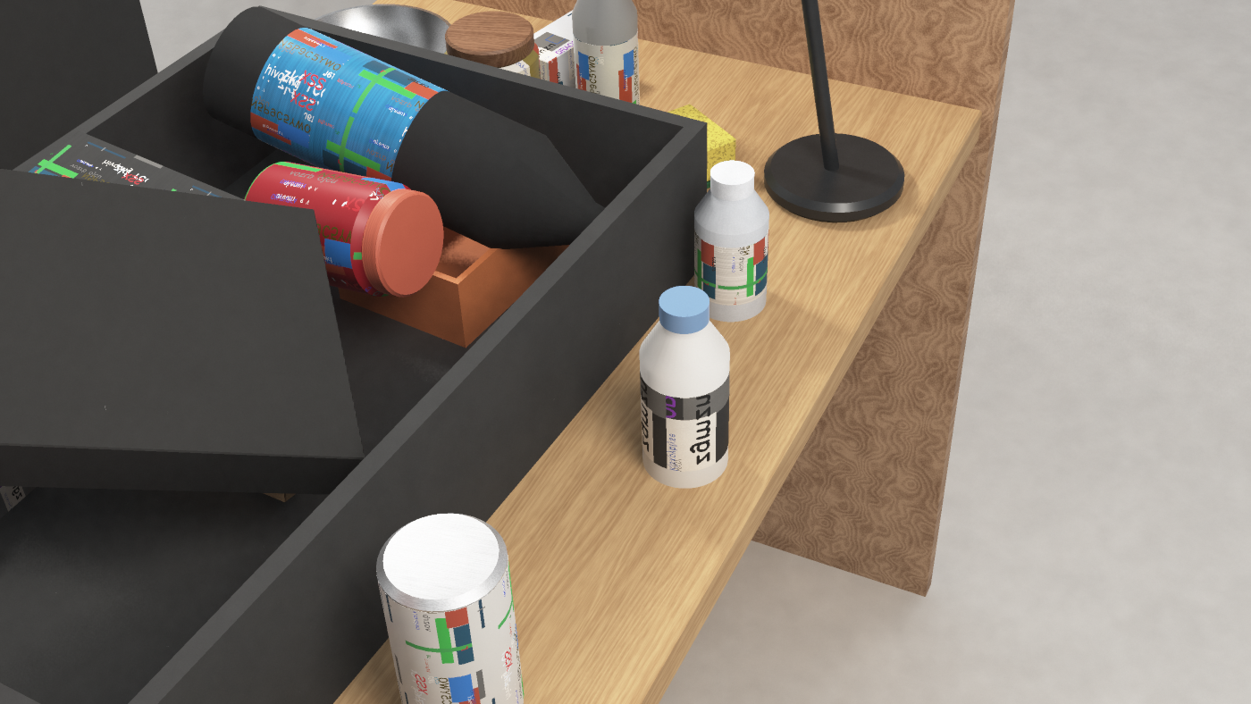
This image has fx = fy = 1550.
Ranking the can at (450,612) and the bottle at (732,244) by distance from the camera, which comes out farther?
The bottle
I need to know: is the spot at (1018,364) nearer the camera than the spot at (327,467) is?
No
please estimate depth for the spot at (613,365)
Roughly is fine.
About 1.07 m
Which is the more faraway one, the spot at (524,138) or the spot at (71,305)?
The spot at (524,138)
